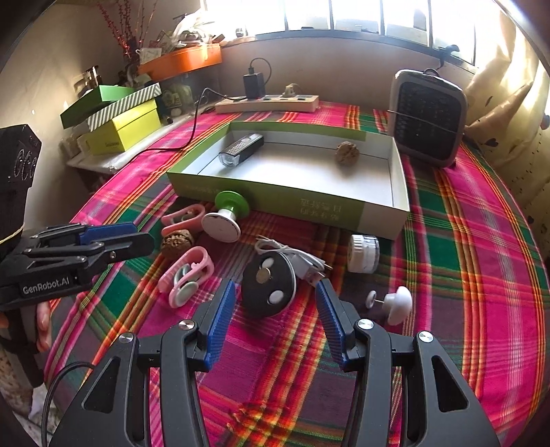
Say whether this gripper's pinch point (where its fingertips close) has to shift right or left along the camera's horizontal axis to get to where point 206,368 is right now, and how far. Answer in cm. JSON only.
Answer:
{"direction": "left", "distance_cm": 2.5}

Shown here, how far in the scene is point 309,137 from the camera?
10.48 inches

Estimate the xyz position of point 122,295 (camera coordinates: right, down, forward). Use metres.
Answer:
(-0.136, 0.058, 0.149)

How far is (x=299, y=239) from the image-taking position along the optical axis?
0.571 feet

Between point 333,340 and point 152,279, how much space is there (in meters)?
0.154

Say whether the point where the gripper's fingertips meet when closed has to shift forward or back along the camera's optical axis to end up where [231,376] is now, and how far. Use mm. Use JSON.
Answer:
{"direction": "back", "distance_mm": 23}

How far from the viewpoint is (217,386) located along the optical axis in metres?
0.102

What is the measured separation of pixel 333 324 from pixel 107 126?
59.8 cm

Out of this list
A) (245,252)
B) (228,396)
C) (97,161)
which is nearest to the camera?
(228,396)

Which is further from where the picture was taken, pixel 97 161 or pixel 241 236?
pixel 97 161

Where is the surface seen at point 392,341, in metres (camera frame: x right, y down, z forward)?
(0.048, 0.045, 0.067)

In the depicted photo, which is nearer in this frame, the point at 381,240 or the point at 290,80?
the point at 381,240

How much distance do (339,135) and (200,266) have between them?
0.749 ft

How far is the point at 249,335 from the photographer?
4.93 inches

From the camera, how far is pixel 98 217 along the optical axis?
9.25 inches

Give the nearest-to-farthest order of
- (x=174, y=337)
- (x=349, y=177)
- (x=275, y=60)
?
1. (x=174, y=337)
2. (x=349, y=177)
3. (x=275, y=60)

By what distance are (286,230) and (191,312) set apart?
10.2cm

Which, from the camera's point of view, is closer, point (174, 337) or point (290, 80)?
point (174, 337)

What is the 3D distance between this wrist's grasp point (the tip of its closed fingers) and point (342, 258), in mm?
61

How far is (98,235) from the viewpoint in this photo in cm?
13.8

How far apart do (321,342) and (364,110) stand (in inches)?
19.93

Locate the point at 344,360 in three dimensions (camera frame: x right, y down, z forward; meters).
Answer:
(0.026, 0.047, 0.063)

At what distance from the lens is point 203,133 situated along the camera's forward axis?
1.217ft

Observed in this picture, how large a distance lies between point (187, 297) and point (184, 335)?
7.7 centimetres

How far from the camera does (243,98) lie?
46.5 centimetres

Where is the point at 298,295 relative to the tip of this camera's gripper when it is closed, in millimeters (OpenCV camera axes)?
(17, 8, 12)

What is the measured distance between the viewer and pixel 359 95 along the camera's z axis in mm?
463
